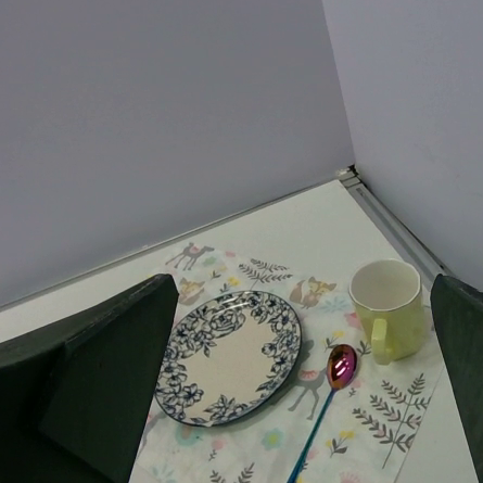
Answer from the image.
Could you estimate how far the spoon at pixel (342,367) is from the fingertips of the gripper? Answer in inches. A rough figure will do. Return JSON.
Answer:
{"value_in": 16}
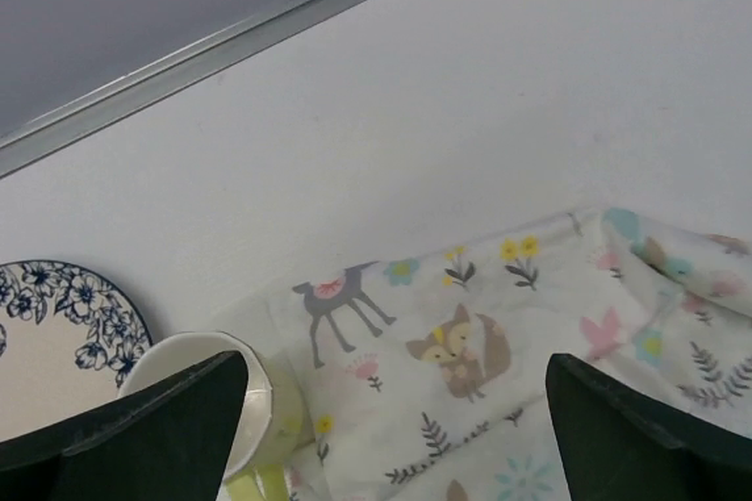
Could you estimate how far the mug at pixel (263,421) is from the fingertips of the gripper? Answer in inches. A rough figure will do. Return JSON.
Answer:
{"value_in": 6}
